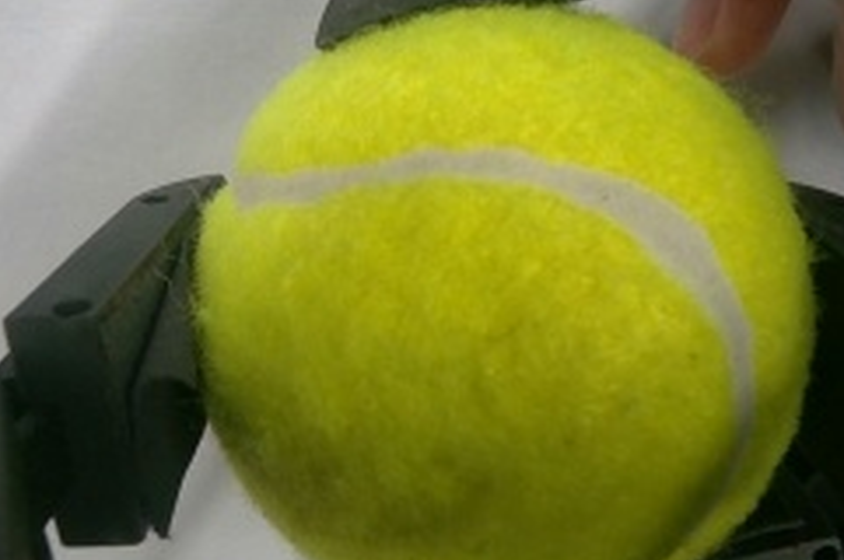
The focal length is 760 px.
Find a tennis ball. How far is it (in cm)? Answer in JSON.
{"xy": [506, 299], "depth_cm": 5.3}
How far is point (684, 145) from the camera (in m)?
0.057
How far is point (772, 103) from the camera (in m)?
0.177
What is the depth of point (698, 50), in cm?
15.0
